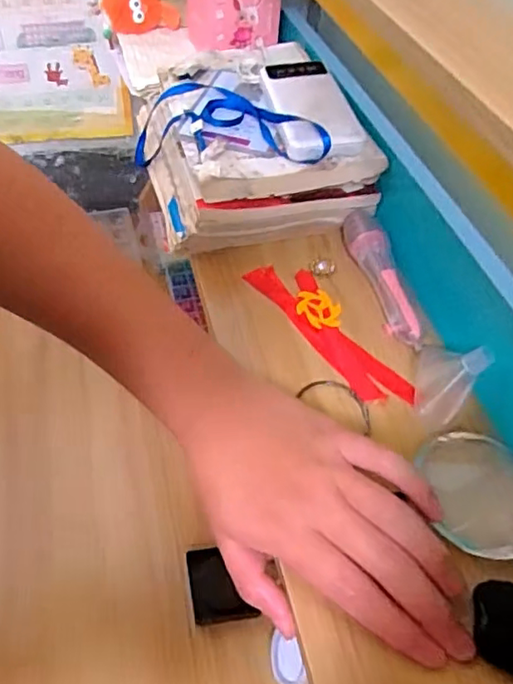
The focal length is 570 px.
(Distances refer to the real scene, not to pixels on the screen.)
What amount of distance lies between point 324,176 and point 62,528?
73.2 cm

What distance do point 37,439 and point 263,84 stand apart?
2.271 feet

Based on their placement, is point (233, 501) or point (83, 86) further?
point (83, 86)

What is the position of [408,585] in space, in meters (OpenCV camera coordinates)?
(0.078, 0.128, 0.334)

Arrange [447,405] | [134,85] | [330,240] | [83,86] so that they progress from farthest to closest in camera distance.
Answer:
[83,86]
[134,85]
[330,240]
[447,405]

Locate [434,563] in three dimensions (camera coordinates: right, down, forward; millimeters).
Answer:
(93, 118, 340)

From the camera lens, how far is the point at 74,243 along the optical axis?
1.149ft

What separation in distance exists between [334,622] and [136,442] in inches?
23.95

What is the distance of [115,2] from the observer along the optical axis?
65.3 cm

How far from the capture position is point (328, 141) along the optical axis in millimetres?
481

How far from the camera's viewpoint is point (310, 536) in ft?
1.129

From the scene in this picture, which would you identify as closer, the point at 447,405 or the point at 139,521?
the point at 447,405

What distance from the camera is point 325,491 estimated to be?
1.148ft

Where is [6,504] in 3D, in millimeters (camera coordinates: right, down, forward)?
(-432, 279, 956)

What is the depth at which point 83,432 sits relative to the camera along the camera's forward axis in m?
0.921

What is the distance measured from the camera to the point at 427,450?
39.7cm

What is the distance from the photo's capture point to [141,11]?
2.162ft

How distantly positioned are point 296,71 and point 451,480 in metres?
0.396

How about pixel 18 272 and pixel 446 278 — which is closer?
pixel 18 272

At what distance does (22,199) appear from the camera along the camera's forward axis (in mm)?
340

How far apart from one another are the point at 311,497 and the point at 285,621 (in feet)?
0.232

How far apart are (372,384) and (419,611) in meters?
0.155

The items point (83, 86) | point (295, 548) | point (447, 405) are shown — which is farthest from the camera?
point (83, 86)
